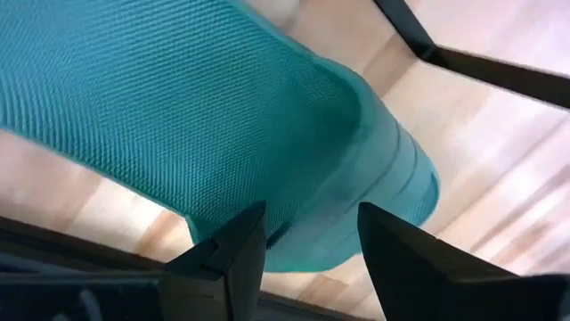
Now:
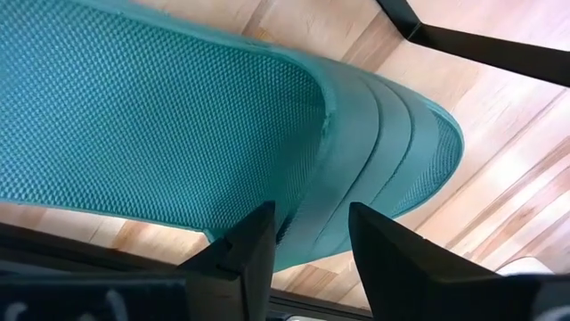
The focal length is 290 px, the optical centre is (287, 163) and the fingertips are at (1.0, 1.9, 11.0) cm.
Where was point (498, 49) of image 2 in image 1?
[509, 73]
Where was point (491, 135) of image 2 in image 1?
[504, 150]
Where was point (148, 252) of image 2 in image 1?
[167, 258]
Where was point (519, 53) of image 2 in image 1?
[527, 77]
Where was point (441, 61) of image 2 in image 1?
[453, 81]
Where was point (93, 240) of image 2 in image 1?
[118, 244]
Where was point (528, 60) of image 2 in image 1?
[536, 84]
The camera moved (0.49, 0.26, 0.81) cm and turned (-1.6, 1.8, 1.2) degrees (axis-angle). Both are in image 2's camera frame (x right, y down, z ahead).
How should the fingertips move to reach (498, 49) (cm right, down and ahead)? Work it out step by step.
Same point in image 1: (509, 73)
Lens distortion: small
With the camera's turn undone = (509, 73) rotated by (1.6, -1.8, -1.2) degrees = (495, 62)
Shift in y = 62 - 49 = 13 px
Pixels from centre = 62 - 163 = -101 px
Depth = (focal length · move down - pixels from centre · move ahead) / shift = (290 · 0.26 - (-101) · 0.81) / 13 = (75.4 - (-81.81)) / 13 = 157.21 / 13 = 12.1 cm
Right of the camera = (x - centre x) · depth / focal length = (498 - 287) · 12.1 / 290 = 8.8 cm
Down from the camera = (y - centre y) · depth / focal length = (49 - 163) · 12.1 / 290 = -4.8 cm
From the fingertips = (right, down, depth) - fingertips = (8.8, -4.8, 12.1) - (1.0, 1.9, 11.0) = (7.8, -6.7, 1.1) cm
Between the fingers? no
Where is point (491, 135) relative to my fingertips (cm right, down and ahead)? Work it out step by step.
Same point in image 1: (504, 150)
Lens distortion: small
With the camera's turn undone = (504, 150) rotated by (1.6, -1.8, -1.2) degrees = (490, 138)
Shift in y = 138 - 135 = 3 px, too small to triangulate
Depth ≈ 22.8 cm
Right of the camera ≈ 16.2 cm
Down from the camera ≈ -2.3 cm
From the fingertips = (right, down, depth) - fingertips = (16.2, -2.3, 22.8) - (1.0, 1.9, 11.0) = (15.2, -4.2, 11.8) cm
Between the fingers? no
